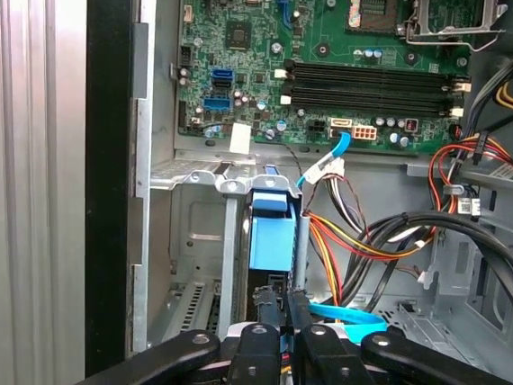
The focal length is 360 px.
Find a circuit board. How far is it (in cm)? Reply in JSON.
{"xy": [242, 34], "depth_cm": 30.0}
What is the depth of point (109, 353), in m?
0.167
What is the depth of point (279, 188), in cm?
17.3
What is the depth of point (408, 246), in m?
0.339
